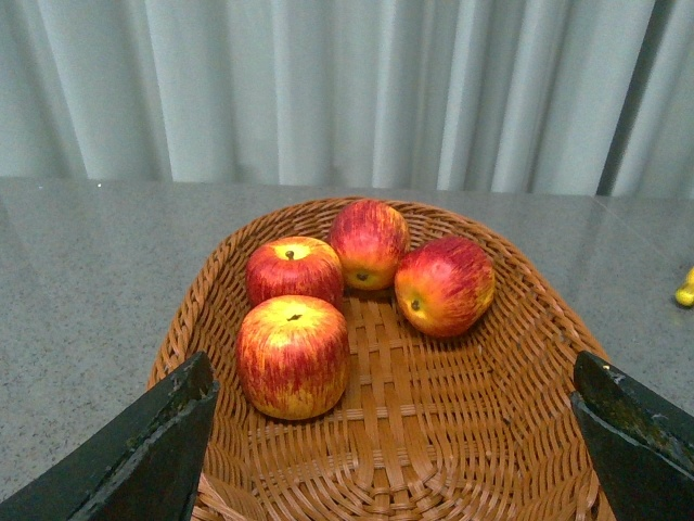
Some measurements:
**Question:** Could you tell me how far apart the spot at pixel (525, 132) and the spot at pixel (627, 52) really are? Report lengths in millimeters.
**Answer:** 148

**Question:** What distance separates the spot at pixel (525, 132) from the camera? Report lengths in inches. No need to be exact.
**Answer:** 24

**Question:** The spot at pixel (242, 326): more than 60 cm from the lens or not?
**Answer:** nope

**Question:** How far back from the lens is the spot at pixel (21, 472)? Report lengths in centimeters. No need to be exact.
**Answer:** 24

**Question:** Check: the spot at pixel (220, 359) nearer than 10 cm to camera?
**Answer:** nope

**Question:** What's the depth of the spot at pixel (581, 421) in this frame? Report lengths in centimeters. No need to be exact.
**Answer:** 10

